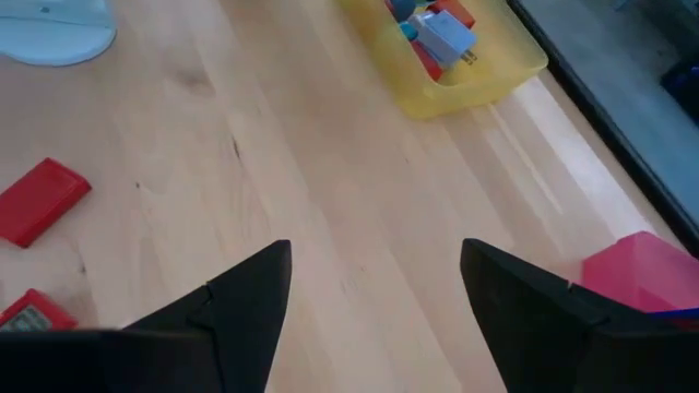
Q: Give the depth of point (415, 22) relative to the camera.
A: Approximately 44.2 cm.
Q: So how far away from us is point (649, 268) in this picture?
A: That's 36.6 cm.
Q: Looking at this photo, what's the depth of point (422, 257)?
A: 34.4 cm from the camera.
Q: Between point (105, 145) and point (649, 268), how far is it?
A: It comes to 53.9 cm.
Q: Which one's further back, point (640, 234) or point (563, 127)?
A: Point (563, 127) is the farther one.
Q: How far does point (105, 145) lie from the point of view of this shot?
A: About 30.3 cm from the camera.
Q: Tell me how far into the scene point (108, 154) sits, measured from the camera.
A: The depth is 30.1 cm.
